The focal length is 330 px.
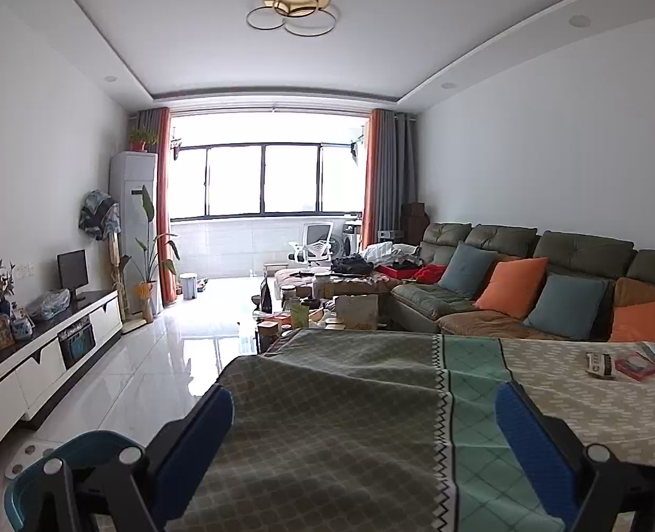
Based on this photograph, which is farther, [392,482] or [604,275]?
[604,275]

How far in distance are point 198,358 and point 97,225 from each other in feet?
5.414

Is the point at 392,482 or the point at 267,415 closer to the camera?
the point at 392,482

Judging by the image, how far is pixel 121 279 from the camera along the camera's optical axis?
2734 millimetres

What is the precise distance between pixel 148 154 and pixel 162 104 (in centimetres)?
67.7

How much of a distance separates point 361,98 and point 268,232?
244.1 cm

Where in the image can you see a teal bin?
[39,476]

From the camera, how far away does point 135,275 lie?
2.901 m

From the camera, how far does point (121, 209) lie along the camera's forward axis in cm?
278.4

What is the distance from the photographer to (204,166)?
4.717m

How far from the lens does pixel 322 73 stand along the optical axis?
2900 mm

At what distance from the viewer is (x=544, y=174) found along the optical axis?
1899 millimetres

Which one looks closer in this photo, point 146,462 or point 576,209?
point 146,462

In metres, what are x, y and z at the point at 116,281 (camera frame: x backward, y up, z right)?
(-2.689, -0.102, -2.052)

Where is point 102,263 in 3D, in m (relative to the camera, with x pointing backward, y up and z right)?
(-2.638, 0.075, -2.207)

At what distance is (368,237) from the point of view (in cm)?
389.5

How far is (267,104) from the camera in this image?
3.585 m

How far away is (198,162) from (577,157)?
15.960 ft

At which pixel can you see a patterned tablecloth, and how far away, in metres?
[344, 450], 0.233 metres
